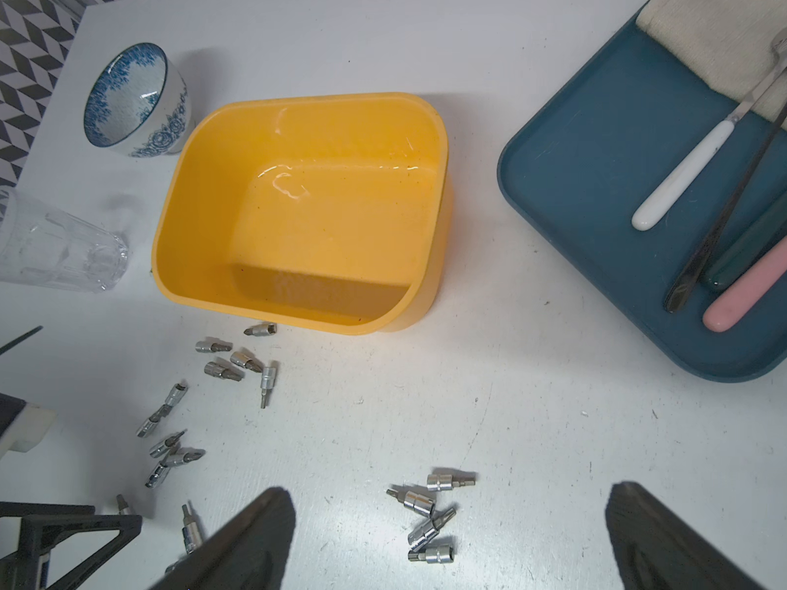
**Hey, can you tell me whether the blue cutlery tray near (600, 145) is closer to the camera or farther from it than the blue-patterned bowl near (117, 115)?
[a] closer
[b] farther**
a

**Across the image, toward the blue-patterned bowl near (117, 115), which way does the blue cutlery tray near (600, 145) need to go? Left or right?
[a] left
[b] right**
a

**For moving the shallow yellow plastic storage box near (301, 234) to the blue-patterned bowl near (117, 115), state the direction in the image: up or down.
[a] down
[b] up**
b

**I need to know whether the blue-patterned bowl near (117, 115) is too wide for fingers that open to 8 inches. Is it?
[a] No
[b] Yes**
a

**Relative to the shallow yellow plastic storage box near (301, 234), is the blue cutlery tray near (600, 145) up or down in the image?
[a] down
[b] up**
b

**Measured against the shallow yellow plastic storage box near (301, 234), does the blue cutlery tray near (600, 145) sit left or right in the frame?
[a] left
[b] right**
b

